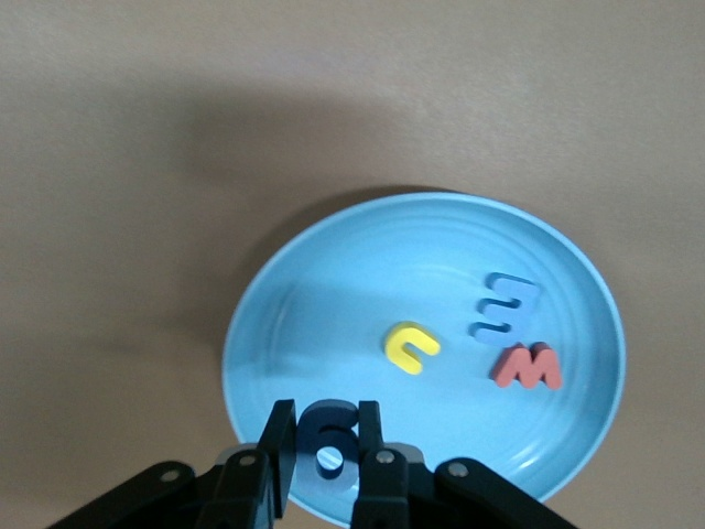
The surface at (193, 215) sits 0.207 metres from the camera.
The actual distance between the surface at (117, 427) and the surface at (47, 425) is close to 0.041 metres.
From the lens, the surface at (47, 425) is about 0.246 metres away.
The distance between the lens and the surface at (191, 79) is 0.188 metres.
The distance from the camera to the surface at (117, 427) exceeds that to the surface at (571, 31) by 0.065 metres.
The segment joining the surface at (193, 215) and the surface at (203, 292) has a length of 0.040 metres.
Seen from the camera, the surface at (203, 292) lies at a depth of 0.219 metres.
